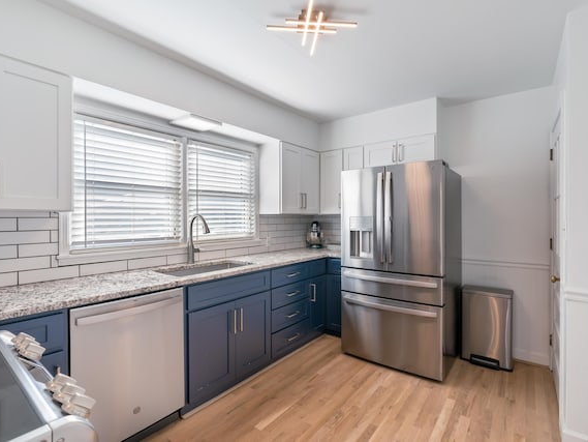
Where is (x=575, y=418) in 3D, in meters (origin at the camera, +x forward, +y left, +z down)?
(1.73, -1.61, 1.13)

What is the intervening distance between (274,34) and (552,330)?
3.28m

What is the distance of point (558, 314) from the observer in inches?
86.7

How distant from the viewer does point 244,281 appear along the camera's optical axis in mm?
2514

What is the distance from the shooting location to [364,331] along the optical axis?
9.48 ft

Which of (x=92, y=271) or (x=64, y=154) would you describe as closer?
(x=64, y=154)

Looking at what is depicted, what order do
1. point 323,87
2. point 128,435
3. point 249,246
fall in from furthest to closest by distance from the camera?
1. point 249,246
2. point 323,87
3. point 128,435

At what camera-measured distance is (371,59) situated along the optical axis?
7.69ft

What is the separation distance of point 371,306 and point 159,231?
2.01m

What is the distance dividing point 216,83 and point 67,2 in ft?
3.62

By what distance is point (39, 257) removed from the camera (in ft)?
6.52

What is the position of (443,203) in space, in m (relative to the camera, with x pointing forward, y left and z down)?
(2.48, -1.22, -0.14)

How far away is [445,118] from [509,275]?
171 centimetres

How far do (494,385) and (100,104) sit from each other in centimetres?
374

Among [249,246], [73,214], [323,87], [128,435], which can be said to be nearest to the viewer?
[128,435]

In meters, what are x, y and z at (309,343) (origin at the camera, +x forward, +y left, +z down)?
(3.29, -0.17, 1.30)

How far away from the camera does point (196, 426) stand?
2.02 meters

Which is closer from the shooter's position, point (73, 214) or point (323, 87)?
point (73, 214)

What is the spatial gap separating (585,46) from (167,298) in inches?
113

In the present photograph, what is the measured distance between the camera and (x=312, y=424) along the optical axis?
79.4 inches

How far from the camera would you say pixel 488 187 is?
3.02 metres

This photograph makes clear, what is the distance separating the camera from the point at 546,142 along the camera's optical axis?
2.76m
